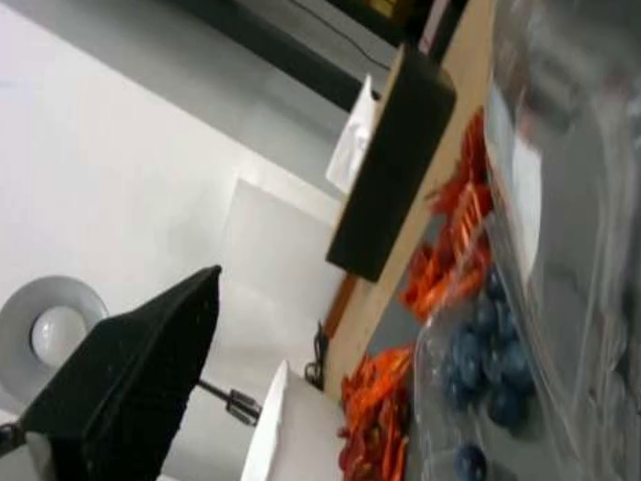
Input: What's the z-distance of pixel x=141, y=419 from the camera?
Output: 8.5 cm, roughly.
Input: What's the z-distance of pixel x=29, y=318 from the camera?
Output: 59.0 cm, roughly.
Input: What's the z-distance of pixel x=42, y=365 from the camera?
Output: 60.0 cm, roughly.
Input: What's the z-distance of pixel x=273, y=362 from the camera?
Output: 96.5 cm, roughly.
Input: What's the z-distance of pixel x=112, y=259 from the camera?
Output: 89.6 cm, roughly.
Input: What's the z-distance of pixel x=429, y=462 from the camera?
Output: 32.3 cm, roughly.
